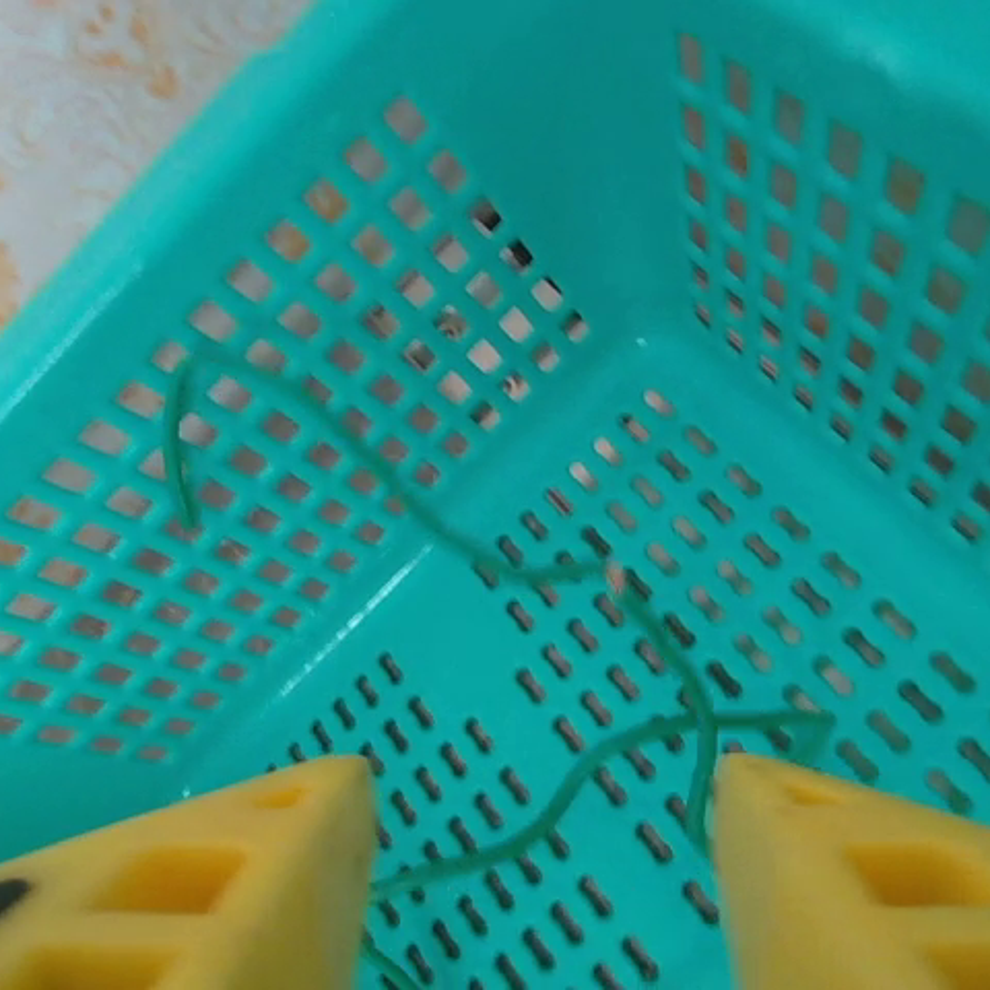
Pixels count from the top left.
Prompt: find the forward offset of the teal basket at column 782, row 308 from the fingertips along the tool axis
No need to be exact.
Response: 88 millimetres

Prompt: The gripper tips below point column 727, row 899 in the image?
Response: No

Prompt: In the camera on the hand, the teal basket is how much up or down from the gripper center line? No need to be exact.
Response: Up: 35 millimetres

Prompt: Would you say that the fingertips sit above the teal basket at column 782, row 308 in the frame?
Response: No

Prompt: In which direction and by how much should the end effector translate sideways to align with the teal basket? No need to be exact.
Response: Right: 47 millimetres

